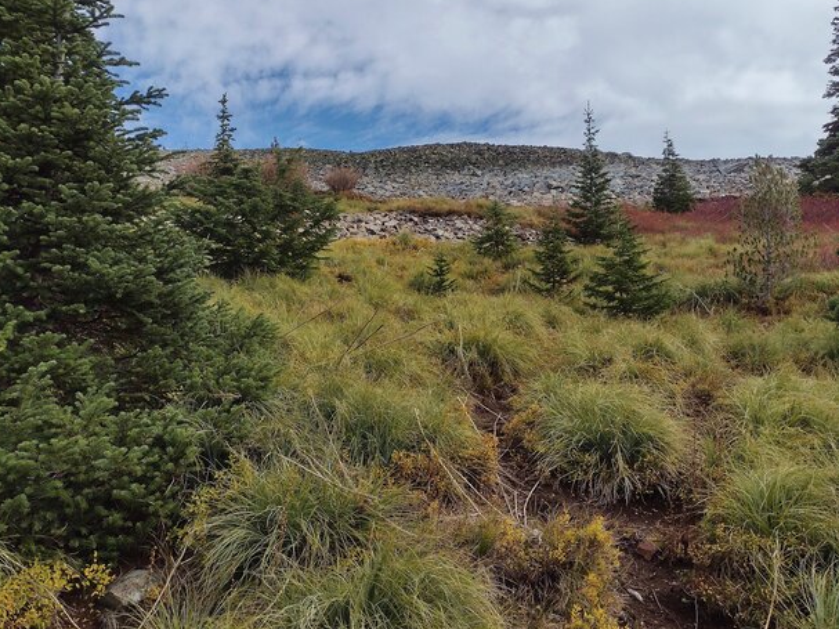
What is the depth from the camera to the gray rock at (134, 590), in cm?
239.3
